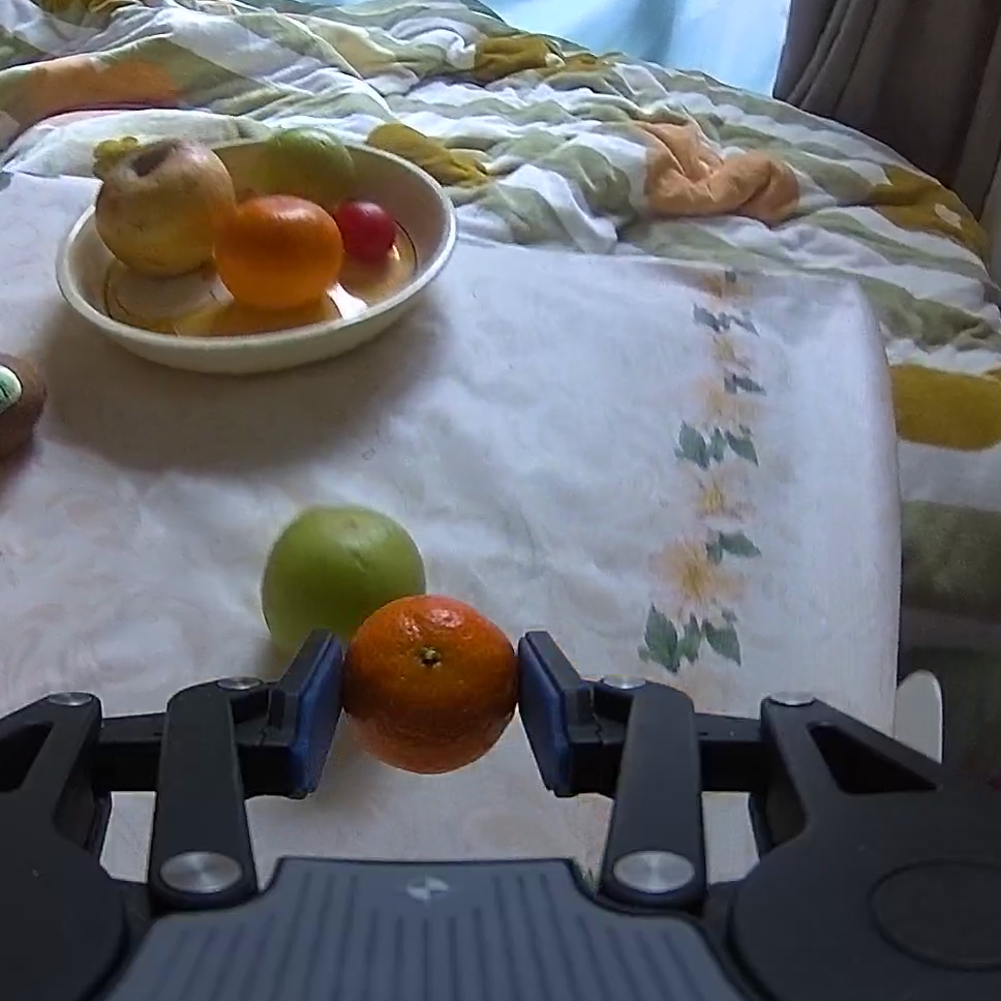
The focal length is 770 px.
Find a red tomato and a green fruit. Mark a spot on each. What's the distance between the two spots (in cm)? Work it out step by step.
Red tomato: at (364, 224), depth ≈ 36.5 cm
Green fruit: at (336, 565), depth ≈ 21.7 cm
Difference in the image plane ≈ 14.6 cm
Depth difference = 36.5 - 21.7 = 14.8 cm
Straight-line distance = sqrt(difference in the image plane^2 + depth difference^2) = sqrt(14.6^2 + 14.8^2) = 20.8 cm
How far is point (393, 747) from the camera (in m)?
0.134
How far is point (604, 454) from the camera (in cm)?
30.5
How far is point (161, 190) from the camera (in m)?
0.324
